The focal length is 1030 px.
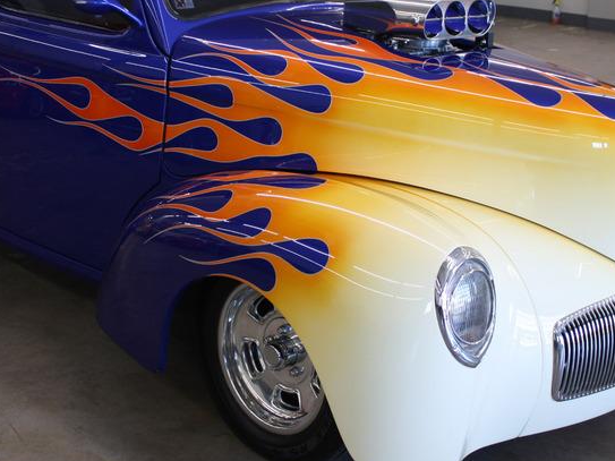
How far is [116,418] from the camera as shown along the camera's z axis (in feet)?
10.7

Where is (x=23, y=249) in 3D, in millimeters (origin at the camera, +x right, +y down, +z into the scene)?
(-1094, 74, 3930)

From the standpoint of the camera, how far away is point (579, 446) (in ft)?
10.4

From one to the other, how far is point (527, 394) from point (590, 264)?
427 millimetres

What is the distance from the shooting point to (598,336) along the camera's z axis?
2783mm

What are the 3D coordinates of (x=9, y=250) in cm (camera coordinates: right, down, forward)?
(-136, 9, 466)

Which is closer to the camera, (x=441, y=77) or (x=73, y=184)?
(x=441, y=77)

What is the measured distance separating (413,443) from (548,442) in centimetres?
86

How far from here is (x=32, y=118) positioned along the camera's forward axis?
3.64 metres

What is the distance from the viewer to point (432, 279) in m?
2.47

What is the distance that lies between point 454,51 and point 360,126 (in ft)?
1.66

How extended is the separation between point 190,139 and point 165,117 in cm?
12

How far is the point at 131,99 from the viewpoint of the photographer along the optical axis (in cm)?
333

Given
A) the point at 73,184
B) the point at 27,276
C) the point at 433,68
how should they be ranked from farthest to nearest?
the point at 27,276 → the point at 73,184 → the point at 433,68

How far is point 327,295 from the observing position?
8.37 feet

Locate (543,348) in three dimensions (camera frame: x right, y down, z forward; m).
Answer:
(0.60, 0.30, 2.67)

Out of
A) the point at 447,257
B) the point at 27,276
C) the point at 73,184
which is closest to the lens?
the point at 447,257

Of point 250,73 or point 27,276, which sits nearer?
point 250,73

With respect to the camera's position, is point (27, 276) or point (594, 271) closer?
point (594, 271)

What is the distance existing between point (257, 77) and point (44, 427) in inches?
49.6

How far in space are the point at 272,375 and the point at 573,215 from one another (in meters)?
0.96

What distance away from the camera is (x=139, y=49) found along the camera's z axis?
3.32 meters

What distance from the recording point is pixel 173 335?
376 centimetres
